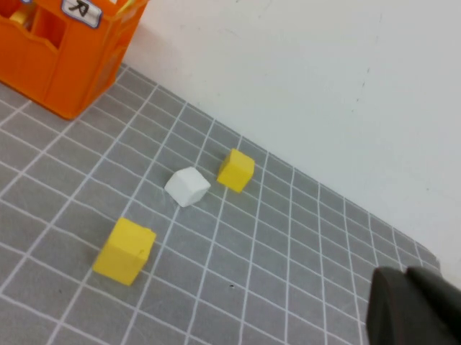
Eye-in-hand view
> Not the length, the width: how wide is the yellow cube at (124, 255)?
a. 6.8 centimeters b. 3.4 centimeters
b
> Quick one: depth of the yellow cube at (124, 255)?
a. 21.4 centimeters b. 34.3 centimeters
b
